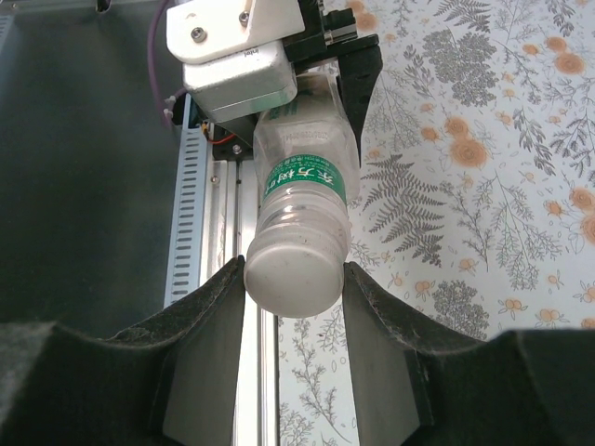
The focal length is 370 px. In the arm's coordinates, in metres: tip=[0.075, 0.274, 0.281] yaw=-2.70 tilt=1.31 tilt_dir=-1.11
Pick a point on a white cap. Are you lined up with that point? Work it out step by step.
White cap: at (294, 264)
Going straight down, the gripper lands at: (295, 268)
Error right in the picture ≈ 0.001 m
Error up in the picture ≈ -0.003 m
Picture right, in the arm's axes = (cos(yaw), sin(yaw)) = (cos(-2.70), sin(-2.70)) = (-0.904, -0.427)
Picture up, in the arm's axes = (-sin(yaw), cos(yaw)) = (0.427, -0.904)
Move = error right · picture right + error up · picture up = 0.001 · (-0.904, -0.427) + (-0.003) · (0.427, -0.904) = (-0.002, 0.002) m
Goal = tip + move = (0.075, 0.274) + (-0.002, 0.002) = (0.073, 0.276) m
Length of the move = √((-0.002)² + 0.002²) = 0.003 m
Lined up (within 0.02 m)? 0.003 < 0.02, so yes
